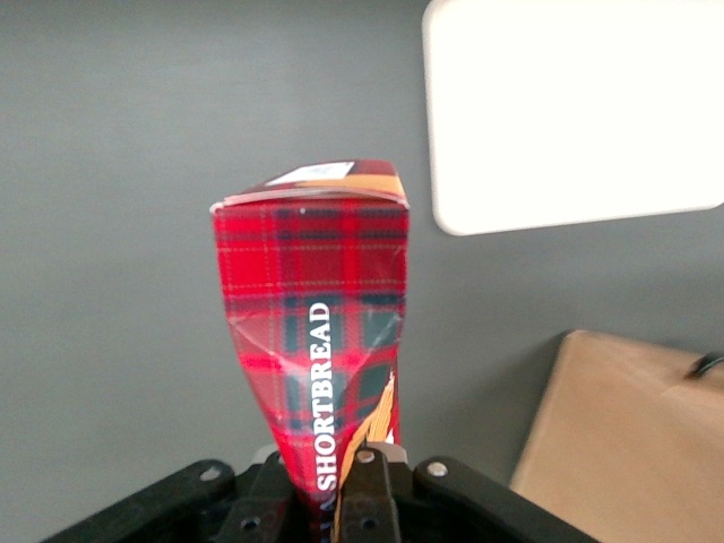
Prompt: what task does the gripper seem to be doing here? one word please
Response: grasping

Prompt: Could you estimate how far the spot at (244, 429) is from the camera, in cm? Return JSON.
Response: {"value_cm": 59.2}

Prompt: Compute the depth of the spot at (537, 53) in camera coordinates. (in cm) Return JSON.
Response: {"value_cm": 48.5}

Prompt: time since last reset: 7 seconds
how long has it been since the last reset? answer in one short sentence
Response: it's been 7 seconds since the last reset.

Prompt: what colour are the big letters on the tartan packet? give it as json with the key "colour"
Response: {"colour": "white"}

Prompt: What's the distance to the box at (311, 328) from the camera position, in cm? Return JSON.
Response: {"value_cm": 8.9}

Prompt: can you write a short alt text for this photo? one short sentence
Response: a black gripper holds a red tartan shortbread packet over a grey surface.

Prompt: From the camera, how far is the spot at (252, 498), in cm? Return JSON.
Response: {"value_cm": 9.5}

